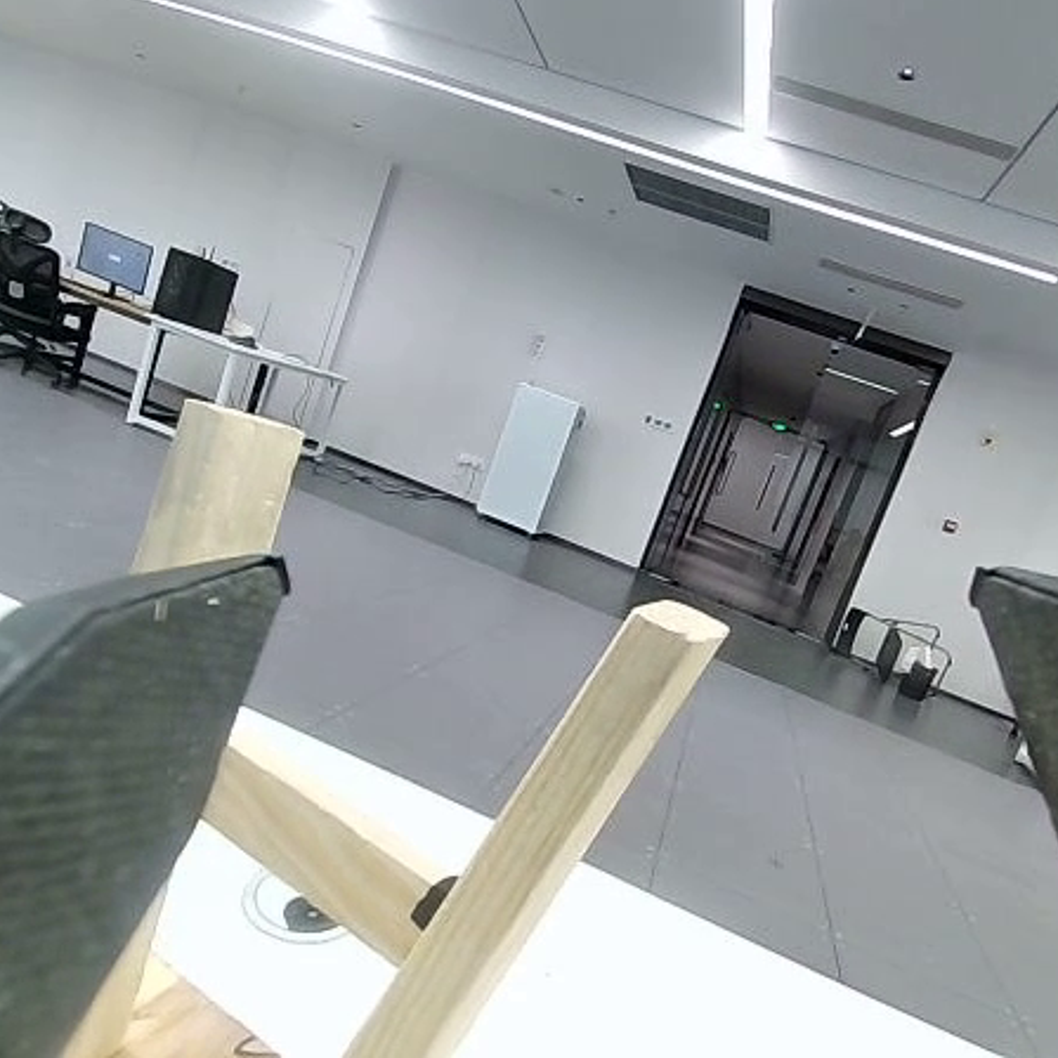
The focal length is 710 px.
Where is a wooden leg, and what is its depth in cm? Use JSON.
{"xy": [664, 645], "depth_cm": 17.0}
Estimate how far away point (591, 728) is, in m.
0.172
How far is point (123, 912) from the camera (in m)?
0.067
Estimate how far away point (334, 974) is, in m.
0.320
